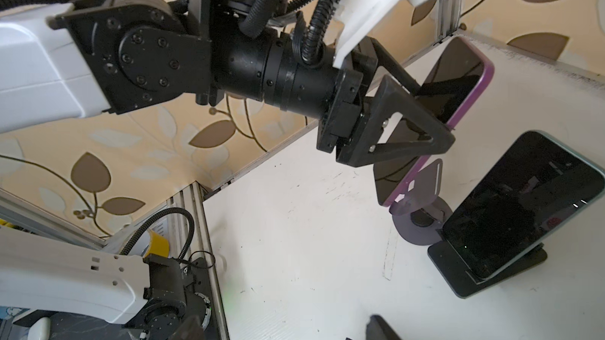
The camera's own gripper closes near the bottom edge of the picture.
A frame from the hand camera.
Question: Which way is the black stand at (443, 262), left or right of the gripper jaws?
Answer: right

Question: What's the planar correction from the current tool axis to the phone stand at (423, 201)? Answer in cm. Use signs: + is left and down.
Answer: (-17.3, 6.9)

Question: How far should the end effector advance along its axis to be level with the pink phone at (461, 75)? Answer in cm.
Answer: 15.3

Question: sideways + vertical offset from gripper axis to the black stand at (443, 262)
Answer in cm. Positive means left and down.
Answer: (-21.5, 15.1)

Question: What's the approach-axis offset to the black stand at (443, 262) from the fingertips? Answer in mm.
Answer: 203

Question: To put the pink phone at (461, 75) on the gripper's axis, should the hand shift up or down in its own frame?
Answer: up

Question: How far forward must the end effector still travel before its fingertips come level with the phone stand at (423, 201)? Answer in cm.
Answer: 21.3

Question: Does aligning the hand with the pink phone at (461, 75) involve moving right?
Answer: Yes.

